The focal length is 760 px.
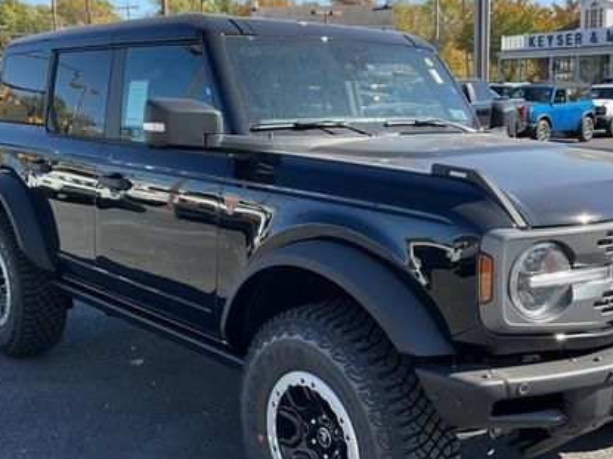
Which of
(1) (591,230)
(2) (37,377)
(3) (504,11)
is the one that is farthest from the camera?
(3) (504,11)

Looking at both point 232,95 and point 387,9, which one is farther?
point 387,9

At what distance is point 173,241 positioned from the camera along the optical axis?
3555mm

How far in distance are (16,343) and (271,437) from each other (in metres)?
2.66

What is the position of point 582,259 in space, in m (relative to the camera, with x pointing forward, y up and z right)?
(2.38, -0.09, 0.88)

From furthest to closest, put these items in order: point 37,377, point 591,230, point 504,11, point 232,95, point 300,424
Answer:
point 504,11 → point 37,377 → point 232,95 → point 300,424 → point 591,230

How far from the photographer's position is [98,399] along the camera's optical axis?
4.48 meters

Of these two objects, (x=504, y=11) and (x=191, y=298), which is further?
(x=504, y=11)

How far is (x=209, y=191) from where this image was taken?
130 inches

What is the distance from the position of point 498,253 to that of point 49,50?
353 centimetres

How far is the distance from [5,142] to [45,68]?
25.6 inches

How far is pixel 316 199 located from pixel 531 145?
128 centimetres

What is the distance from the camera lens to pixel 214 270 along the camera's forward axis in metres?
3.32

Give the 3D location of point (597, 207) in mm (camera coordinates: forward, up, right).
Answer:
(2467, 73, 965)

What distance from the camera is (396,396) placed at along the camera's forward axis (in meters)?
2.53

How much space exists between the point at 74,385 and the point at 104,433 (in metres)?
0.76

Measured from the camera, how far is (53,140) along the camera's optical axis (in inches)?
181

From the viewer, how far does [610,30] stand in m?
38.0

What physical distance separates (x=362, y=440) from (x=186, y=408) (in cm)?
196

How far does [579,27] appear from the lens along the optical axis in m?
46.1

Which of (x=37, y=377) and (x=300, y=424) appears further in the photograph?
(x=37, y=377)

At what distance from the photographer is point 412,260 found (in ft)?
8.11

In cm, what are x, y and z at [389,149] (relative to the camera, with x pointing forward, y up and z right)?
(319, 34, 35)
